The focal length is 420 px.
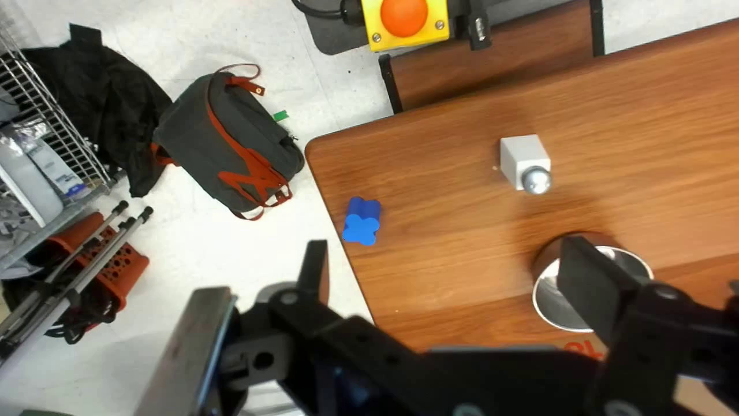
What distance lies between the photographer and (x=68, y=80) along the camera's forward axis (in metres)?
1.148

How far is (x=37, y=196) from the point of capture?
113.4 cm

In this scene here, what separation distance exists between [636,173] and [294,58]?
88.4 centimetres

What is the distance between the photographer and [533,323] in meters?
0.549

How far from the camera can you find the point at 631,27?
99.5 cm

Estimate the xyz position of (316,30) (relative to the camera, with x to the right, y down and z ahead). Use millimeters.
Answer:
(-54, -181, 429)

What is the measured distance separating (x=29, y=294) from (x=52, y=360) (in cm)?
108.4

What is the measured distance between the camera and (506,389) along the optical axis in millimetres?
85

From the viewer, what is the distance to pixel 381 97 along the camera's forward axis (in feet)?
3.714

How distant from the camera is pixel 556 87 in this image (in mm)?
410

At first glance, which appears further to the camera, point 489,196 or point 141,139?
point 141,139

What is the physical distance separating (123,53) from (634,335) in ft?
4.367

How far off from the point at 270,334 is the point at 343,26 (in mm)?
377

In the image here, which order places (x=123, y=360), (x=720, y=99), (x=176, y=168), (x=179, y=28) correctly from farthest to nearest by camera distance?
(x=123, y=360), (x=176, y=168), (x=179, y=28), (x=720, y=99)

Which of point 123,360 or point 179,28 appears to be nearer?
point 179,28

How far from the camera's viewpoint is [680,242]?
1.576ft

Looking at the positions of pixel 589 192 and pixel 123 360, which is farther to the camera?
pixel 123 360

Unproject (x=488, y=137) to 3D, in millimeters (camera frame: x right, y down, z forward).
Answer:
(122, -74, 436)

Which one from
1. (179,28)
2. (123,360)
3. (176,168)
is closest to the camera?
(179,28)

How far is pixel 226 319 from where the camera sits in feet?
0.339

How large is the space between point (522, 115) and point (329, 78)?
2.572 feet

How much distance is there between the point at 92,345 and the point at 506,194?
1904mm

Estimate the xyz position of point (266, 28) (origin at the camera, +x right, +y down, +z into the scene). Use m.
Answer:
(-0.261, -0.456, 1.069)
